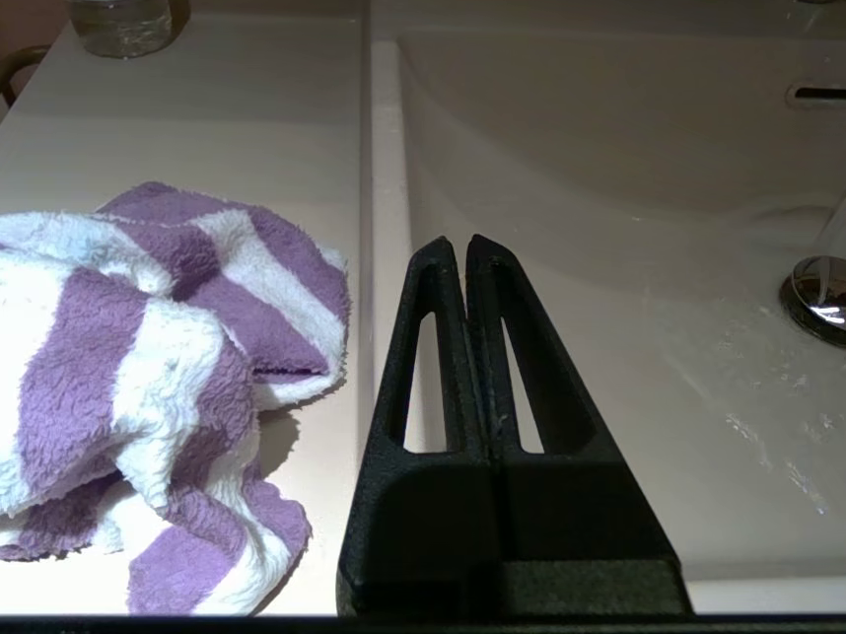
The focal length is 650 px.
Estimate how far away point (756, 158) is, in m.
0.441
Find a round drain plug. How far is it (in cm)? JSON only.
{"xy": [843, 301], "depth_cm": 37.7}
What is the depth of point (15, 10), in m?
0.496
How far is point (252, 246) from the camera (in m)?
0.287
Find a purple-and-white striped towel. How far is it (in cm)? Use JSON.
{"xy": [38, 378], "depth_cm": 17.8}
